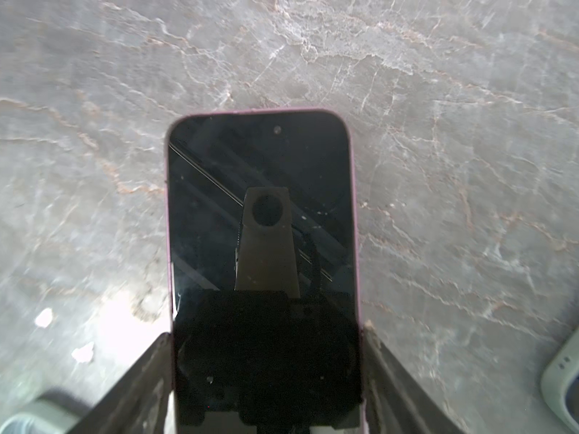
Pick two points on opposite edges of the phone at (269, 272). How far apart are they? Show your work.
True size ≈ 7.0 cm
Edges: (170, 276), (356, 269)
Size in pixels = √((356 - 170)² + (276 - 269)²) = 186 px
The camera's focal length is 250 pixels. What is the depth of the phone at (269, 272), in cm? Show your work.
Depth = focal length × true size / size in pixels = 250 × 7.0 / 186 = 9.4 cm
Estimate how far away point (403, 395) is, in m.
0.068
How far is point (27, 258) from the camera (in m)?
0.143
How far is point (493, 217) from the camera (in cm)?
14.4
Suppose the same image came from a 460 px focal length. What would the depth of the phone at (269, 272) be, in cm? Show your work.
Depth = focal length × true size / size in pixels = 460 × 7.0 / 186 = 17.3 cm
